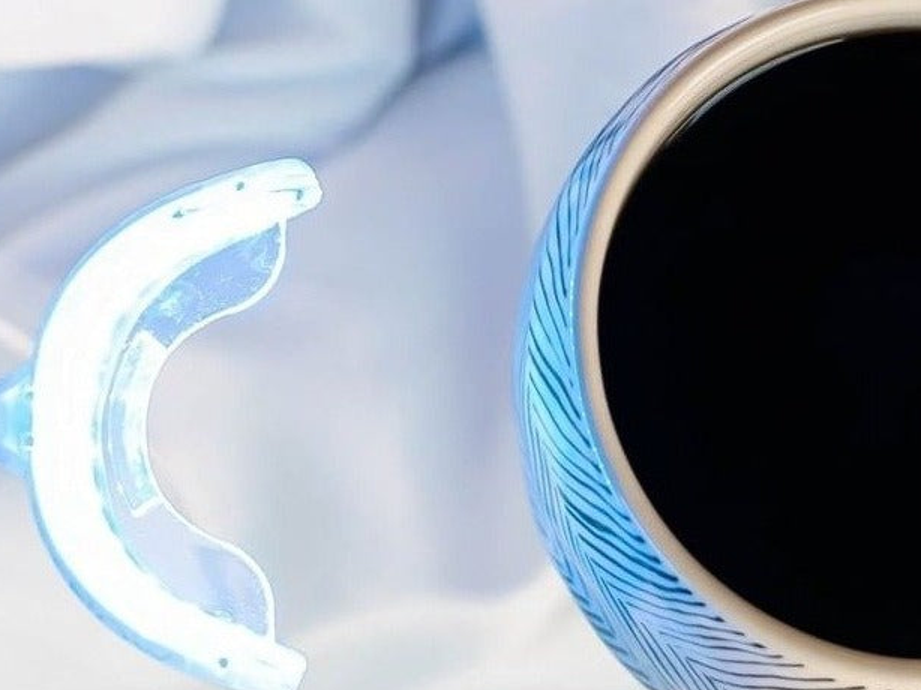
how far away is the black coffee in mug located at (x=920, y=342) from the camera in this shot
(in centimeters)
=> 32.2
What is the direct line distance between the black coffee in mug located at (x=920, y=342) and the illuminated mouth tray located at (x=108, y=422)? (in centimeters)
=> 11.5
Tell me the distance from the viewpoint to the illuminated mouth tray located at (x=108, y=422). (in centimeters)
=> 37.5
